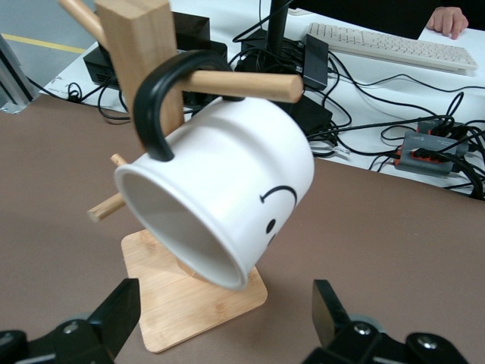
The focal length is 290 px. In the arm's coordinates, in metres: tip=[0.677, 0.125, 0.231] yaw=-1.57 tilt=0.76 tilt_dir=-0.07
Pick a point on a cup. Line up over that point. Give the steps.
Cup: at (214, 187)
Spot straight below the gripper: (226, 296)
Error right in the picture: about -0.007 m
Error up in the picture: about 0.029 m
Picture right, in the arm's axes = (cos(yaw), sin(yaw)) = (cos(-1.57), sin(-1.57)) = (0.001, -1.000)
Picture up, in the arm's axes = (-sin(yaw), cos(yaw)) = (1.000, 0.001)
Move = error right * picture right + error up * picture up = -0.007 * (0.001, -1.000) + 0.029 * (1.000, 0.001) = (0.029, 0.007) m
New position = tip + move = (0.677, 0.125) + (0.029, 0.007) = (0.706, 0.132) m
Distance to move = sqrt(0.029^2 + 0.007^2) = 0.030 m
Lined up already (within 0.02 m)? 0.030 >= 0.02, so no
